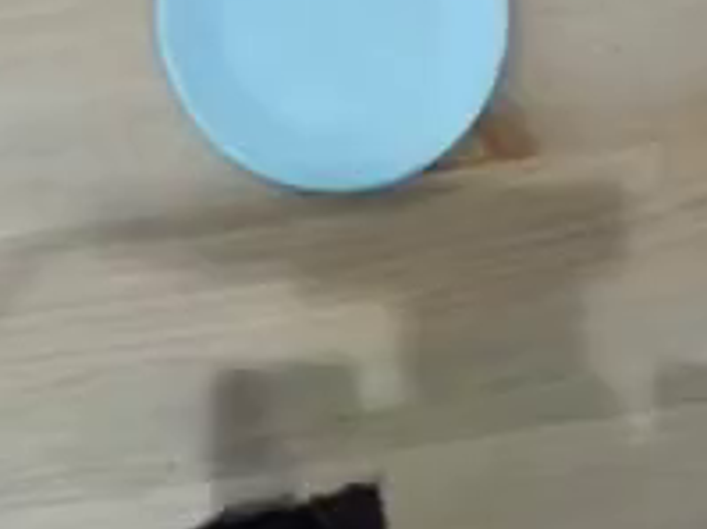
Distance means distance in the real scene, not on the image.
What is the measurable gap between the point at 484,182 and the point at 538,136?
0.02 meters

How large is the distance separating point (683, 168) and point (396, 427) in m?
0.13

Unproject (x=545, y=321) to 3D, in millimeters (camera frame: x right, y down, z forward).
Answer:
(66, 20, 444)

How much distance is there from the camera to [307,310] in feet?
1.45

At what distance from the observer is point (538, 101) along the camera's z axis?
1.465ft

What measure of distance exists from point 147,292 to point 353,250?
0.233ft

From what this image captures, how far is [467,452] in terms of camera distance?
441 mm

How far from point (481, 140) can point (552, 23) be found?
46 mm

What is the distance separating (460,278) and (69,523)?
157 millimetres

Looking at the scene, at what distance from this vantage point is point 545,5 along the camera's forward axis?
448 millimetres

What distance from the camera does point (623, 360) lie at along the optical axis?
0.44 meters

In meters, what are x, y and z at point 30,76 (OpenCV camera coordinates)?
(-0.107, -0.061, 0.442)

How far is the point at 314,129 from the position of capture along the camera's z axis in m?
0.44

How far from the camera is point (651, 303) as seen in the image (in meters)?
0.45

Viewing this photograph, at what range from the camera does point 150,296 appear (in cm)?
44.0

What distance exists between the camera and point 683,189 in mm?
447

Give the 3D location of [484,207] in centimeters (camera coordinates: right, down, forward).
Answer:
(4.5, -1.9, 44.4)

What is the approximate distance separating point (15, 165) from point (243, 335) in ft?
0.31
